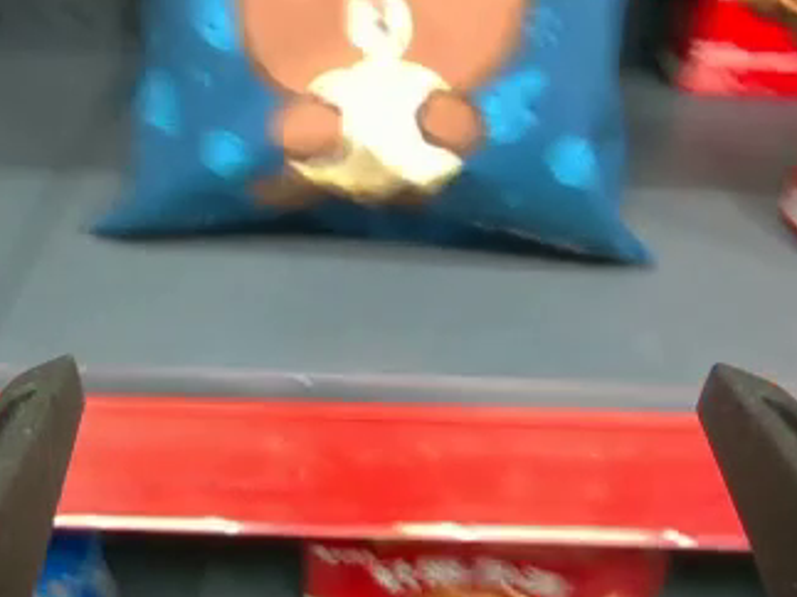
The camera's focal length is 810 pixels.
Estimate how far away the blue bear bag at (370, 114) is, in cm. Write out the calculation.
True size ~ 17.2 cm
Edges: (134, 114), (620, 114)
Size in pixels = 620 - 134 = 486 px
Distance = focal length * true size / size in pixels = 810 * 17.2 / 486 = 28.7 cm
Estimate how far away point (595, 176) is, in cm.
28.2
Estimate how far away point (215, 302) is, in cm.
28.4
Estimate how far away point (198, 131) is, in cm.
28.1
